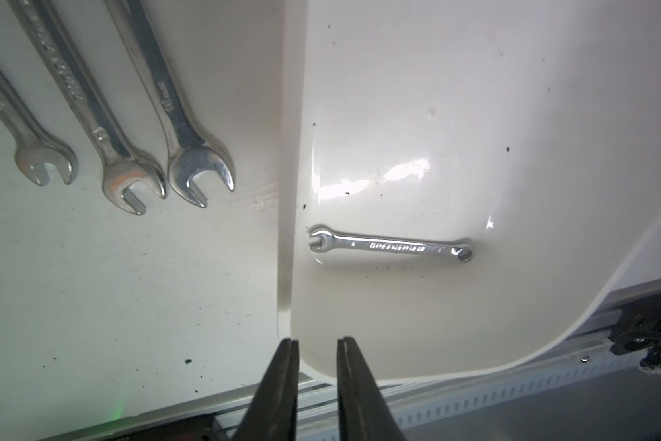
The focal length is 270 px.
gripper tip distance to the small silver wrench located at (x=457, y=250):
13.2 cm
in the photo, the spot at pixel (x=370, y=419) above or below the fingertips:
below
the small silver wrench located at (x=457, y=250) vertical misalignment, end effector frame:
2.6 cm down
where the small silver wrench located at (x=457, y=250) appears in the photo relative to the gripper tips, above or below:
above
